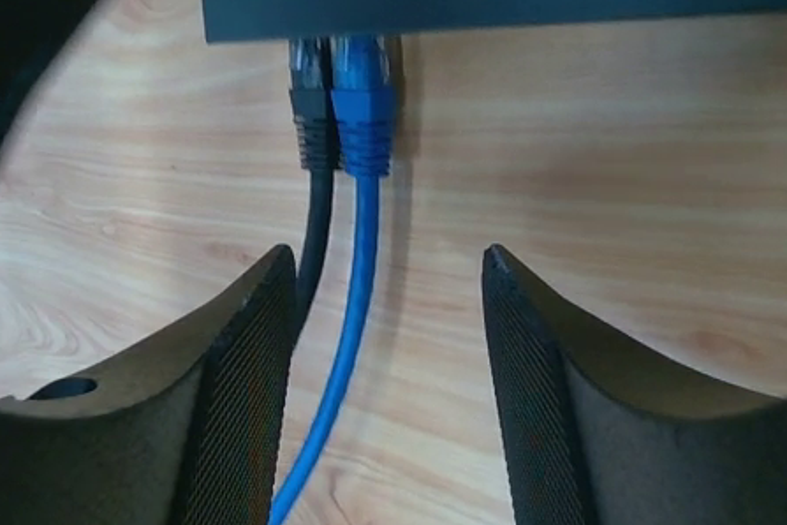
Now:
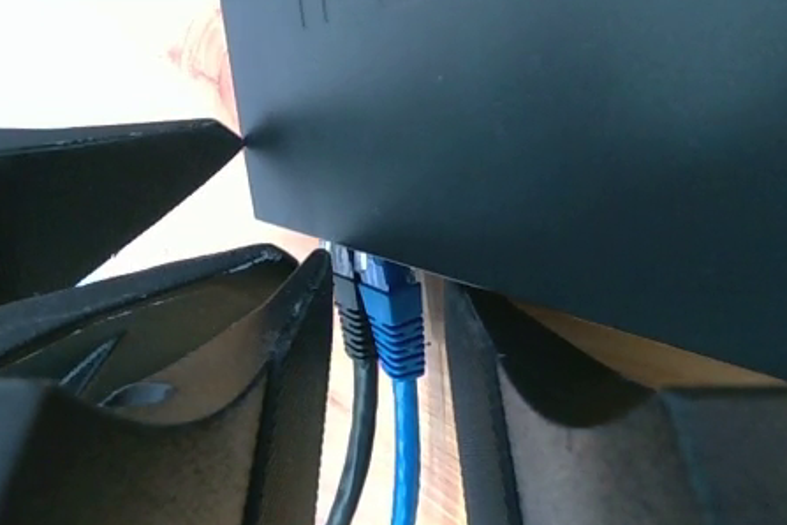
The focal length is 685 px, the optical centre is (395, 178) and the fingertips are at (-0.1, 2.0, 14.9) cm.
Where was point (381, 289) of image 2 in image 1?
[359, 89]
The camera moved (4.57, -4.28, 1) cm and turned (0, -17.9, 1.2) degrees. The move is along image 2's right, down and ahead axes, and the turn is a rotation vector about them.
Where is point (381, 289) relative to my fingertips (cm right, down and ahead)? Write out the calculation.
Match in image 1: (359, 89)
Lens distortion: small
With the camera's turn undone = (359, 89) rotated by (0, 17.9, -1.2) degrees = (575, 85)
Shift in y = 85 - 289 = -204 px
Pixels from centre = 85 - 178 = -93 px
Depth = (focal length * move down - pixels from centre * move ahead) / shift = (685 * (-4.28) - (-93) * 1) / (-204) = (-2931.8 - (-93)) / (-204) = -2838.8 / (-204) = 13.9 cm
Right of the camera = (x - centre x) * depth / focal length = (381 - 395) * 13.9 / 685 = -0.3 cm
Down from the camera = (y - centre y) * depth / focal length = (289 - 178) * 13.9 / 685 = 2.3 cm
From the fingertips = (right, down, depth) - fingertips = (-0.3, 2.3, 13.9) - (-0.1, 2.0, 14.9) = (-0.2, 0.3, -1.0) cm
If I closed now, would that point be between the fingertips? yes
